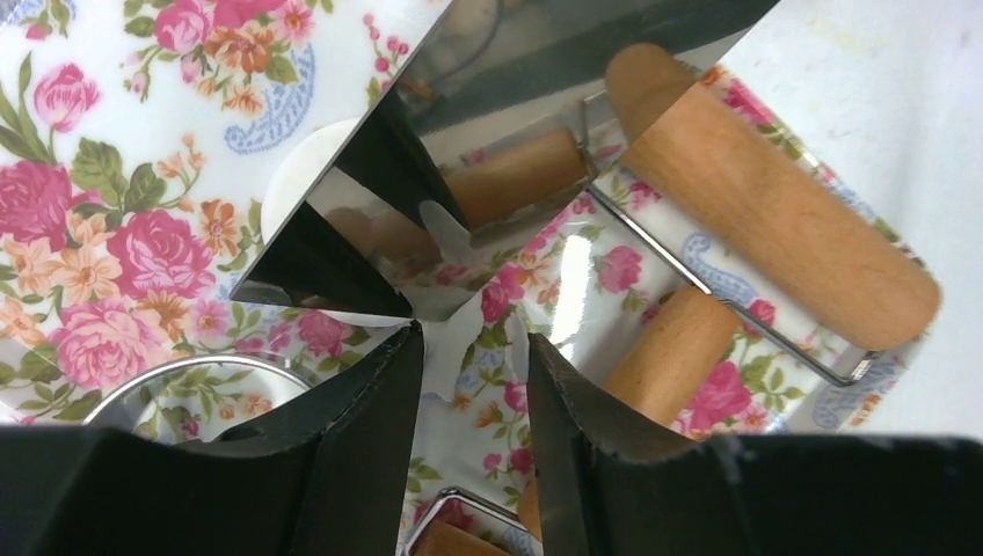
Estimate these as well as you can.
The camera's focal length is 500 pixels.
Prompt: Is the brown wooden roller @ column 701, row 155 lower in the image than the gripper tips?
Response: no

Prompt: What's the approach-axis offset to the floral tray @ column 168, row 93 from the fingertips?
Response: 0.059 meters

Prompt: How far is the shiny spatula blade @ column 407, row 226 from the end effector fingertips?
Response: 0.043 meters

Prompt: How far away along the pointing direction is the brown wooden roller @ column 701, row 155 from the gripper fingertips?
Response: 0.036 meters

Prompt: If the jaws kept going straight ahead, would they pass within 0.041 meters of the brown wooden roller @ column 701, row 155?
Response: no

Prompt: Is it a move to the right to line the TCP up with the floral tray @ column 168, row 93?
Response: no

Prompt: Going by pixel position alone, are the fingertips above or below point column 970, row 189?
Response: below

